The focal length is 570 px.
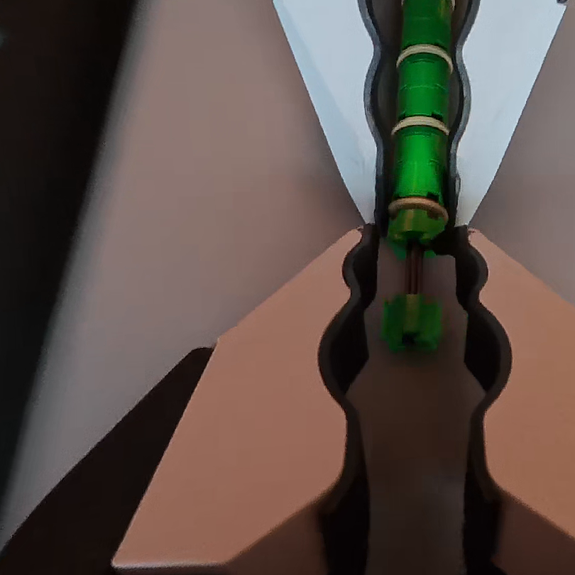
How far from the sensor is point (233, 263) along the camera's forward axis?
0.557ft

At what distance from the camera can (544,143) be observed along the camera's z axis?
166 mm

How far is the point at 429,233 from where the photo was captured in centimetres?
14.4

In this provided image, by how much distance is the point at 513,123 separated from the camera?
0.135 meters

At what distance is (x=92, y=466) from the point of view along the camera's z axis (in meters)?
0.083
